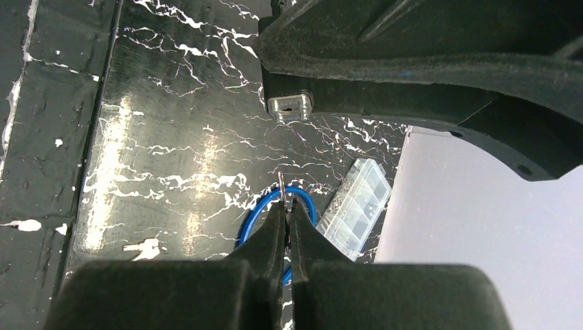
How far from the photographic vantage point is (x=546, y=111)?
0.112m

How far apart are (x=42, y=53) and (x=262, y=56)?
30.7cm

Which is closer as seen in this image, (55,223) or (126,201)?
(55,223)

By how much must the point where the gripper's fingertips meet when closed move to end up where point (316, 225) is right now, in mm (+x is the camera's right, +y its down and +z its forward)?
(53, 100, 468)

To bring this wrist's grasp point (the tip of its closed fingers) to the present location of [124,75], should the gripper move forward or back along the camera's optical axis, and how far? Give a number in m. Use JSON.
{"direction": "forward", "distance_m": 0.186}

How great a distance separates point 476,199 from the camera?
2.266ft

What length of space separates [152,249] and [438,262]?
25.69 inches

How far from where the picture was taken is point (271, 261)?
0.076m

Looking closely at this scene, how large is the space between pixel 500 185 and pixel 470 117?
67.0 cm

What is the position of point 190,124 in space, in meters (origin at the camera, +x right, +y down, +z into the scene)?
(-0.137, -0.059, 0.399)

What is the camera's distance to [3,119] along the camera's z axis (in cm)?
27.5

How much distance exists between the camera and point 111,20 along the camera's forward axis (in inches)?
12.59

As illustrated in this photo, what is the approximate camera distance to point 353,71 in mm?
92

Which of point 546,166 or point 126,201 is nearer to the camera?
point 546,166

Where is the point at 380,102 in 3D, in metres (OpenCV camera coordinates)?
(0.038, -0.028, 0.128)

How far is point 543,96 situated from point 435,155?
760 millimetres

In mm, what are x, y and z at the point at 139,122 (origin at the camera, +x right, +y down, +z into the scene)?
(-183, -55, 356)

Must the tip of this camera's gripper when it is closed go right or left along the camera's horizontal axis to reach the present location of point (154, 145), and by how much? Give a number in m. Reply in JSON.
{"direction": "left", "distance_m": 0.171}

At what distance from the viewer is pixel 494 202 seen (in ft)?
2.177

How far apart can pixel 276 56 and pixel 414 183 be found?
2.568 ft

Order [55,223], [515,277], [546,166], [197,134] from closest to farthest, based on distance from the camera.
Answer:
[546,166] → [55,223] → [197,134] → [515,277]

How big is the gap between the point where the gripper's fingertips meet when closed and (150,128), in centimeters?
28.5

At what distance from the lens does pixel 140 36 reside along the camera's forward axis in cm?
33.9

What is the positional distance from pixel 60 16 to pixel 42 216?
204 mm

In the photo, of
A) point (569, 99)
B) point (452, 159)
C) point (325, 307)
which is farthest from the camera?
point (452, 159)

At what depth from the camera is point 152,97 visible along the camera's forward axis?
14.18 inches

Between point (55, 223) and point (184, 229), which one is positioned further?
point (184, 229)
